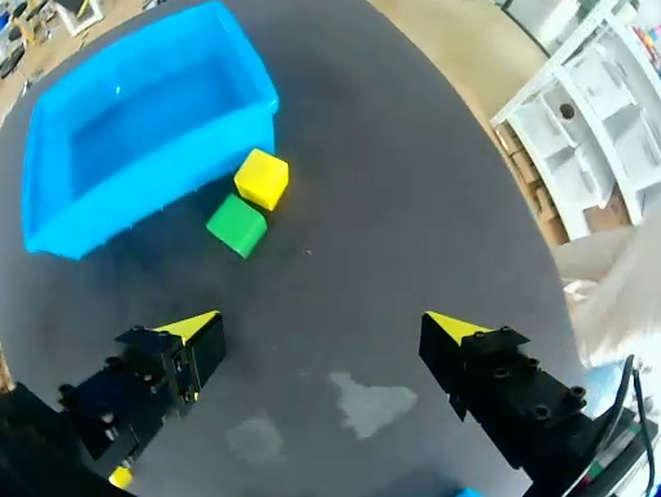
- Give me the direct distance from the green cube at <236, 226> to the spot at <561, 155>. Report lengths in centimeters. A rough figure will do. Number only.
= 144
- What's the front-to-back distance from the spot at <169, 336> to the green cube at <236, 226>, relative to the camera? Report lengths in centimeters. A rough figure will do. Number only.
= 11
- Work out how far the spot at <185, 130> is from the camera's viewpoint. Report lengths in centimeters. A rough figure will do. Number only.
= 21
- Depth of the spot at <258, 133> from the viewer? Report lengths in centimeters. A rough figure will do. Number only.
= 17
- Judge whether the spot at <373, 83> lies more than 12 centimetres away from the camera.
= yes
- Nearer to camera: the spot at <561, 155>, or the spot at <359, 97>?
= spot at <359, 97>
- Checking: how far is the spot at <455, 308> from my camera right now? Report lengths in centimeters. A rough figure will do. Number only.
= 21
